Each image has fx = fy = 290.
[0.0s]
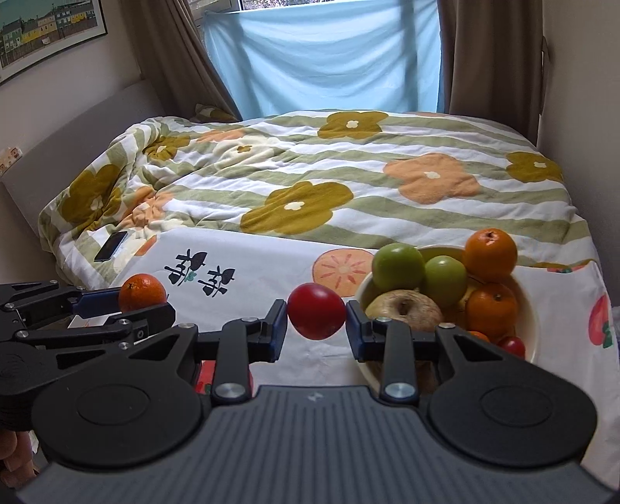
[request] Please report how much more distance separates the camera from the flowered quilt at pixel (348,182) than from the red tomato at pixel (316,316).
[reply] 0.673 meters
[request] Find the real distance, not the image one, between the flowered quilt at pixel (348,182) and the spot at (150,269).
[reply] 0.576 meters
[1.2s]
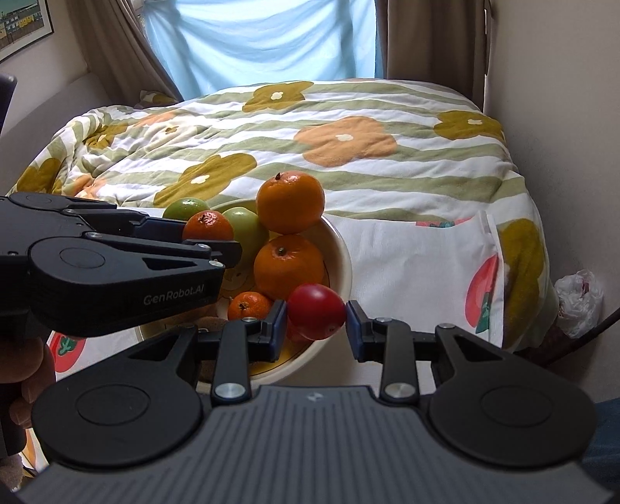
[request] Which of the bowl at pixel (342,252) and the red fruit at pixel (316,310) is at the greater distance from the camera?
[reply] The bowl
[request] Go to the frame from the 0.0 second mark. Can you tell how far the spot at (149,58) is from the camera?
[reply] 1.278 meters
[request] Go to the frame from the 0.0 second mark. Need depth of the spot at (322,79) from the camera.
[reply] 1.379 meters
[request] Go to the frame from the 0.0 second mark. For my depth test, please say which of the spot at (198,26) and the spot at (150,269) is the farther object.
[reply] The spot at (198,26)
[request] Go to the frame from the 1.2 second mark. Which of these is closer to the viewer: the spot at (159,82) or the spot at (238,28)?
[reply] The spot at (238,28)
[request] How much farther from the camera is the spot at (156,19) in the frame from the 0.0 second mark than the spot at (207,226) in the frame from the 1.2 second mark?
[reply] 0.919 meters
